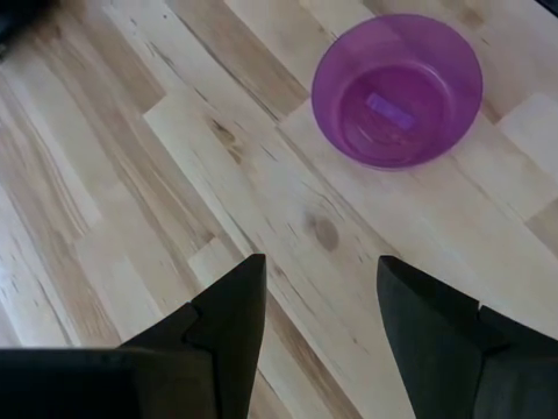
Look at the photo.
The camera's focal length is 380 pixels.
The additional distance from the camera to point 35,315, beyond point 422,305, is 28 centimetres.
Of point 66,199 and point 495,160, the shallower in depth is point 495,160.
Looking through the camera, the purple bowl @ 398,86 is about 31 centimetres away.
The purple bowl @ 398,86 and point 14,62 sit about 41 centimetres from each other.
